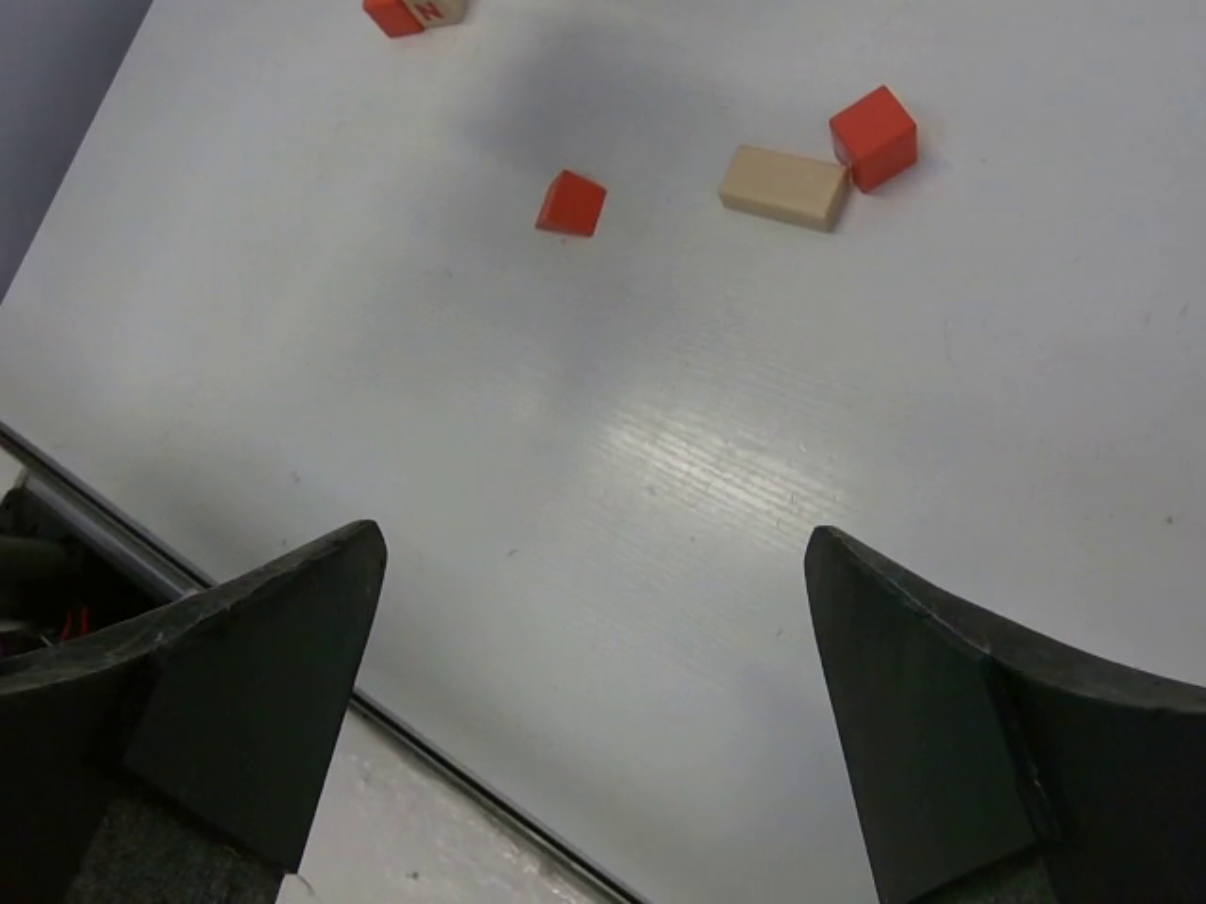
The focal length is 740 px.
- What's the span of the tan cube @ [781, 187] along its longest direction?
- ~6.1 centimetres
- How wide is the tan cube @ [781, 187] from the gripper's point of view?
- ~3.2 centimetres
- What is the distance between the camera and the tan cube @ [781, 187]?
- ~36.5 centimetres
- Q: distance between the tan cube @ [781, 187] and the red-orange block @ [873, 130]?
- ~4.9 centimetres
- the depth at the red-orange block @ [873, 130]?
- ~33.6 centimetres
